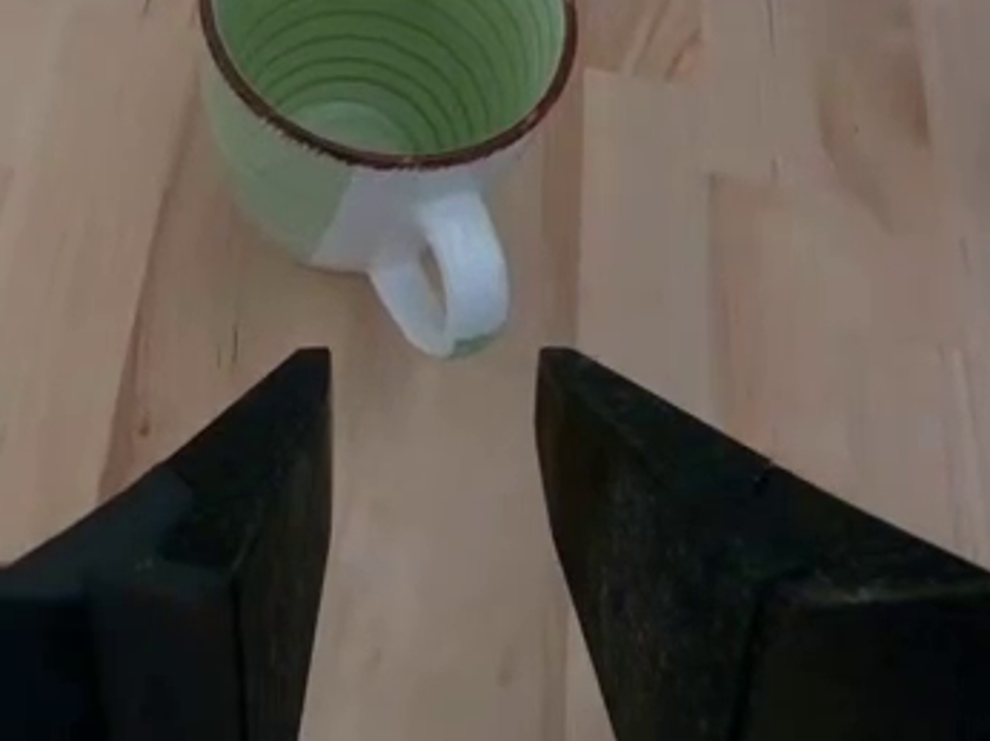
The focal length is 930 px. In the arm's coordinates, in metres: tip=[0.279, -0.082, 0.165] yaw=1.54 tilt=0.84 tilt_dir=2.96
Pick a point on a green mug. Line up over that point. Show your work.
Green mug: at (381, 30)
Going straight down, the gripper lands at: (300, 585)
Gap right in the picture ≈ 0.013 m
Gap up in the picture ≈ 0.142 m
Picture right, in the arm's axes = (cos(yaw), sin(yaw)) = (cos(1.54), sin(1.54)) = (0.031, 1.000)
Picture up, in the arm's axes = (-sin(yaw), cos(yaw)) = (-1.000, 0.031)
Move = gap right × picture right + gap up × picture up = 0.013 × (0.031, 1.000) + 0.142 × (-1.000, 0.031) = (-0.142, 0.017) m
New position = tip + move = (0.279, -0.082) + (-0.142, 0.017) = (0.137, -0.065) m
Length of the move = √((-0.142)² + 0.017²) = 0.143 m
Already lined up (within 0.02 m)? 0.143 ≥ 0.02, so no
